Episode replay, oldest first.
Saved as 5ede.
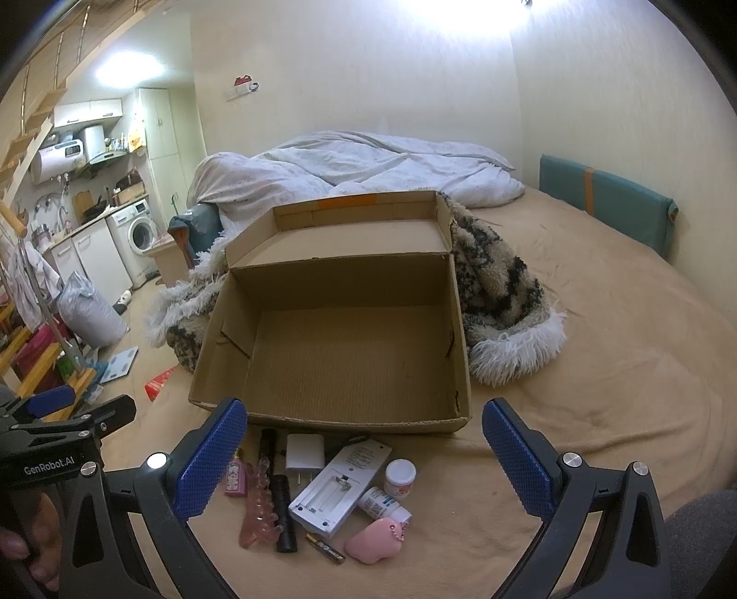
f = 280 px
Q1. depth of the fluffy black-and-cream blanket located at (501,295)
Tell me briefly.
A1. About 370 millimeters from the camera.

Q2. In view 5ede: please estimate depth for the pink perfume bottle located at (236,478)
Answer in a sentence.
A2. I'd estimate 251 millimeters.

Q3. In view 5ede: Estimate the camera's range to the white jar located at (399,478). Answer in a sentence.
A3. It's roughly 216 millimeters from the lens.

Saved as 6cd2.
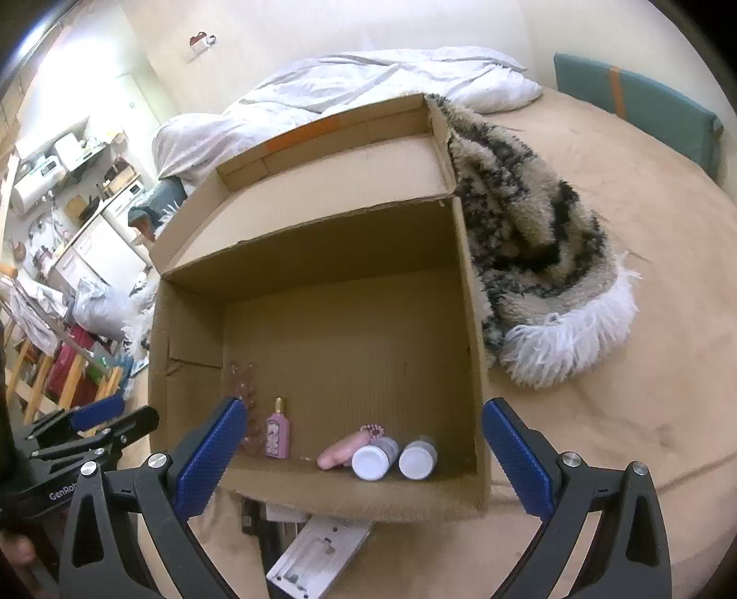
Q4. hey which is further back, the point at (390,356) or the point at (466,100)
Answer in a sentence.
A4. I'd go with the point at (466,100).

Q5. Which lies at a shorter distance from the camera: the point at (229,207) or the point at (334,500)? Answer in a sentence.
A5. The point at (334,500) sits closer.

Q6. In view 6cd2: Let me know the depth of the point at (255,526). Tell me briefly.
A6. Estimated at 200 millimeters.

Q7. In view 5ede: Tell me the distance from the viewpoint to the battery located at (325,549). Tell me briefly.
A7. 190 millimeters.

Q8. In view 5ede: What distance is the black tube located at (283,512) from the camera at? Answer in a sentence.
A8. It's roughly 219 millimeters from the lens.

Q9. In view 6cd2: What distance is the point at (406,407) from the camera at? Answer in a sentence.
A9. It's 231 millimeters away.

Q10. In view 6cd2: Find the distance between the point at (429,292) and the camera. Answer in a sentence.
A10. It's roughly 248 millimeters from the lens.

